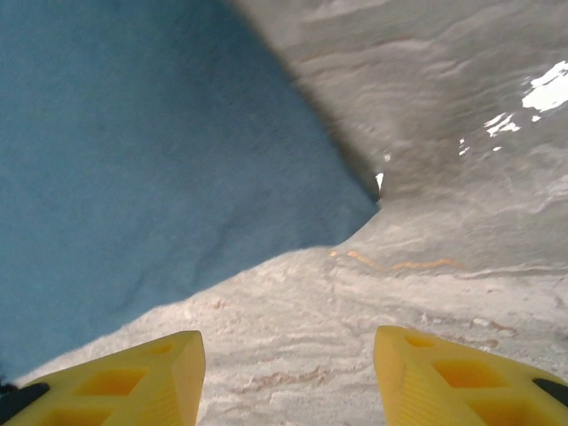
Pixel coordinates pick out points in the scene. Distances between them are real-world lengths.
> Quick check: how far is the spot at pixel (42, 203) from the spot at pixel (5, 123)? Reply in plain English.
Straight-line distance, the spot at pixel (42, 203) to the spot at pixel (5, 123): 3.8 centimeters.
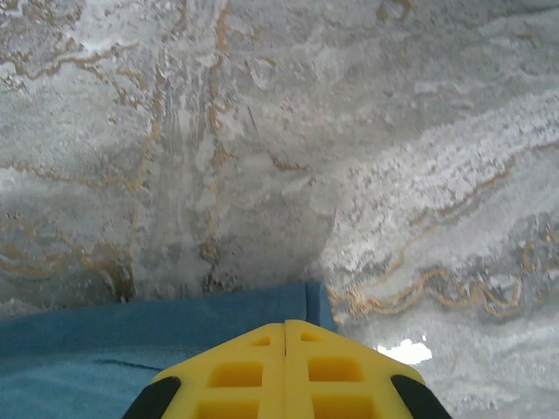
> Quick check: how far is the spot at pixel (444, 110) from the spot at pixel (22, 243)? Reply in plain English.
Straight-line distance, the spot at pixel (444, 110) to the spot at pixel (22, 243): 21.1 centimeters.
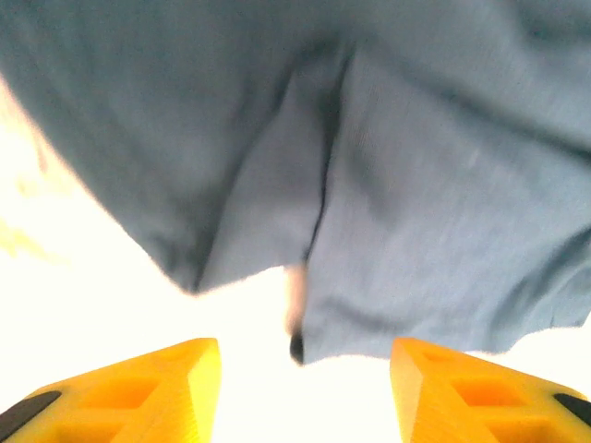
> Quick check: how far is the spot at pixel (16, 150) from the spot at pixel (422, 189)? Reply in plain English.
Straight-line distance, the spot at pixel (16, 150) to the spot at pixel (422, 189): 13.1 centimeters.
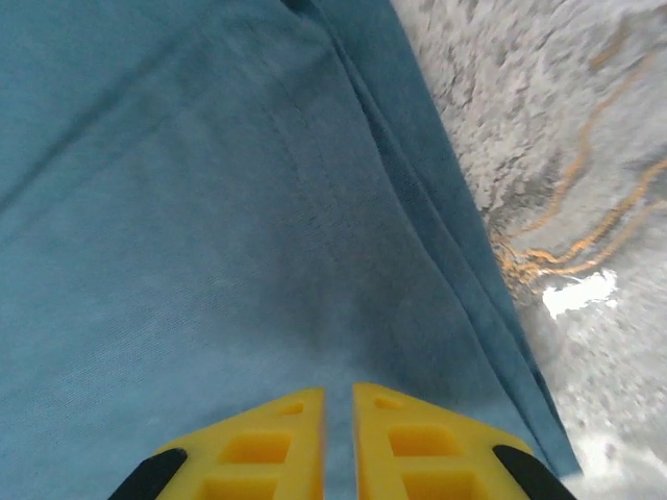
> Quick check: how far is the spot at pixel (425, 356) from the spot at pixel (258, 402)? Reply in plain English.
Straight-line distance, the spot at pixel (425, 356) to the spot at pixel (258, 402): 5.0 centimeters.
